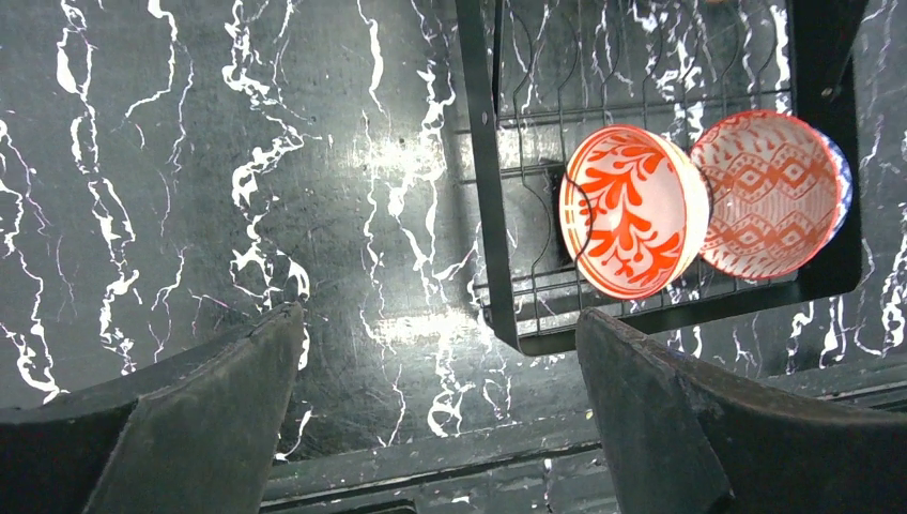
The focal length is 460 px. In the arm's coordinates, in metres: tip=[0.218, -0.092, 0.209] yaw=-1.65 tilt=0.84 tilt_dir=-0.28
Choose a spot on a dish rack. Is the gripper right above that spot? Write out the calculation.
Dish rack: at (581, 64)
Spot straight below the gripper: (385, 269)
Gap right in the image: about 0.155 m
Gap up in the image: about 0.159 m
Image right, in the arm's axes = (cos(yaw), sin(yaw)) = (cos(-1.65), sin(-1.65)) = (-0.079, -0.997)
Image up, in the arm's axes = (-sin(yaw), cos(yaw)) = (0.997, -0.079)
Move = gap right * image right + gap up * image up = 0.155 * (-0.079, -0.997) + 0.159 * (0.997, -0.079) = (0.146, -0.167) m
Target = tip + move = (0.218, -0.092) + (0.146, -0.167) = (0.364, -0.259) m
Distance to move = sqrt(0.146^2 + (-0.167)^2) = 0.222 m
Lined up (within 0.02 m)? 0.222 >= 0.02, so no
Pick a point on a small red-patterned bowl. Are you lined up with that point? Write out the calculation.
Small red-patterned bowl: at (634, 197)
Spot straight below the gripper: (385, 269)
Gap right in the image: about 0.174 m
Gap up in the image: about 0.052 m
Image right, in the arm's axes = (cos(yaw), sin(yaw)) = (cos(-1.65), sin(-1.65)) = (-0.079, -0.997)
Image up, in the arm's axes = (-sin(yaw), cos(yaw)) = (0.997, -0.079)
Move = gap right * image right + gap up * image up = 0.174 * (-0.079, -0.997) + 0.052 * (0.997, -0.079) = (0.038, -0.178) m
Target = tip + move = (0.218, -0.092) + (0.038, -0.178) = (0.256, -0.270) m
Distance to move = sqrt(0.038^2 + (-0.178)^2) = 0.182 m
Lined up (within 0.02 m)? 0.182 >= 0.02, so no
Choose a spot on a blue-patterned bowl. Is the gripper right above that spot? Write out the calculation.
Blue-patterned bowl: at (845, 179)
Spot straight below the gripper: (385, 269)
Gap right in the image: about 0.267 m
Gap up in the image: about 0.059 m
Image right, in the arm's axes = (cos(yaw), sin(yaw)) = (cos(-1.65), sin(-1.65)) = (-0.079, -0.997)
Image up, in the arm's axes = (-sin(yaw), cos(yaw)) = (0.997, -0.079)
Move = gap right * image right + gap up * image up = 0.267 * (-0.079, -0.997) + 0.059 * (0.997, -0.079) = (0.038, -0.271) m
Target = tip + move = (0.218, -0.092) + (0.038, -0.271) = (0.256, -0.363) m
Distance to move = sqrt(0.038^2 + (-0.271)^2) = 0.274 m
Lined up (within 0.02 m)? 0.274 >= 0.02, so no
